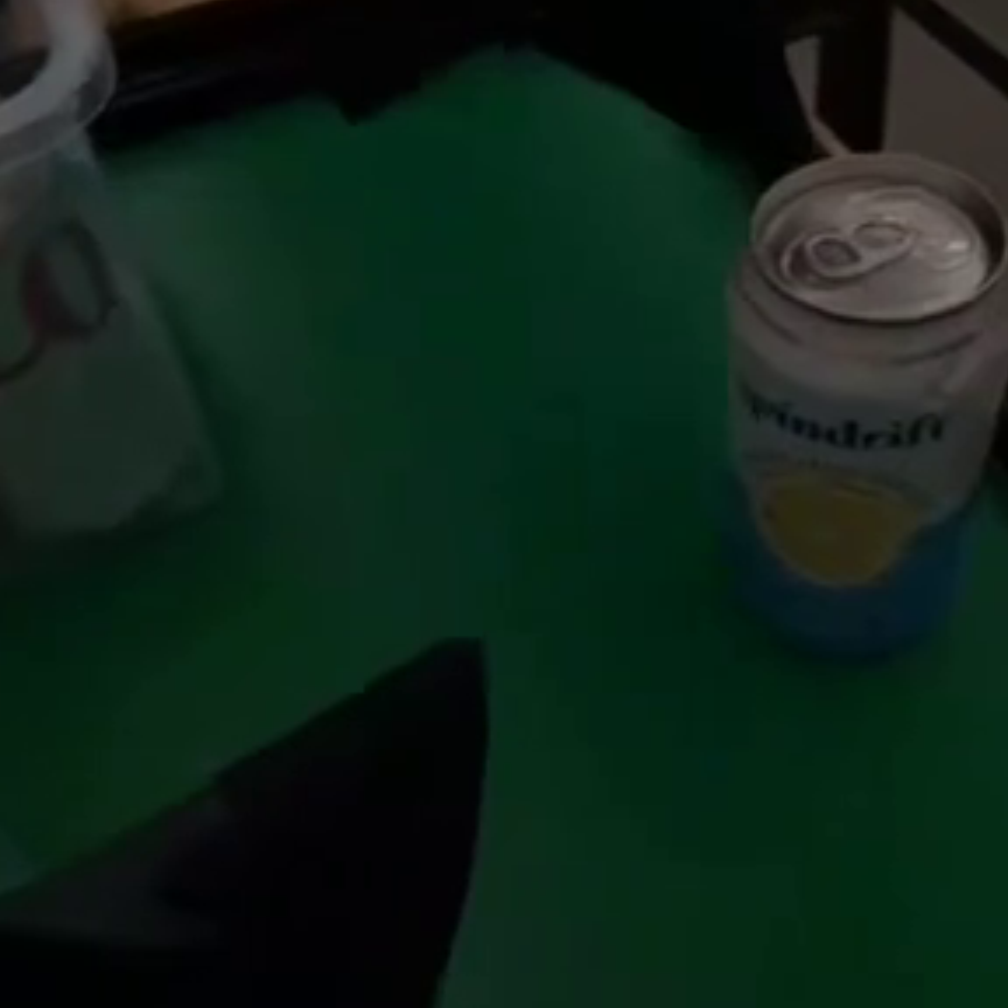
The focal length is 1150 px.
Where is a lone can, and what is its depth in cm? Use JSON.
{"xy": [866, 400], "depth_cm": 24.1}
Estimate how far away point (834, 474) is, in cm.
26.0
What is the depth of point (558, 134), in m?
0.49
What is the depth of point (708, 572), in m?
0.34
